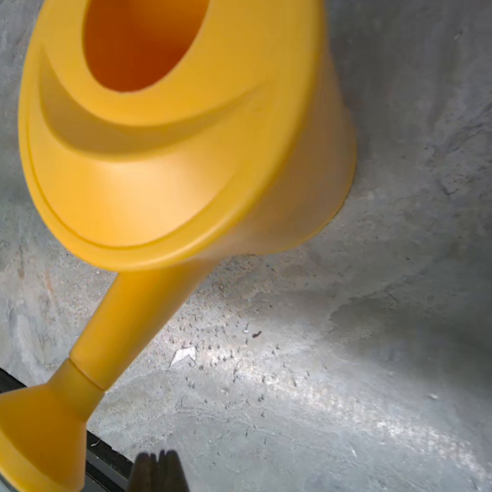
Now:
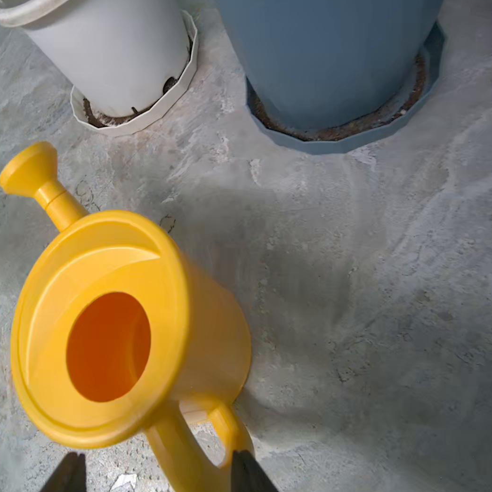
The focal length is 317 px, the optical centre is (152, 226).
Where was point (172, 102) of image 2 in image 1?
out of view
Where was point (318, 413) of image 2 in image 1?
[413, 241]
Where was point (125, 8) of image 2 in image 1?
out of view
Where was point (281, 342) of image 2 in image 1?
[353, 167]
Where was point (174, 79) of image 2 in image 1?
out of view
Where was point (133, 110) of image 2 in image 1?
out of view
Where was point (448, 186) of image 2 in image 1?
out of view
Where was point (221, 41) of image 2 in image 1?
out of view
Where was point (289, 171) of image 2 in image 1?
out of view
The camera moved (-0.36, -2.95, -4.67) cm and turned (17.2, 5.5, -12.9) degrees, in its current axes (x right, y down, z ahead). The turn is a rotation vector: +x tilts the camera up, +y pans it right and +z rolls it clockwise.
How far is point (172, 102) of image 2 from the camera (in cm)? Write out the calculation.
Same point in image 1: out of view, so can't triangulate
Depth ≈ 29.2 cm
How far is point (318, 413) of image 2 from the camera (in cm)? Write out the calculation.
Same point in image 1: (413, 241)
Lens distortion: small, but non-square pixels can throw off triangulation
Depth ≈ 18.9 cm
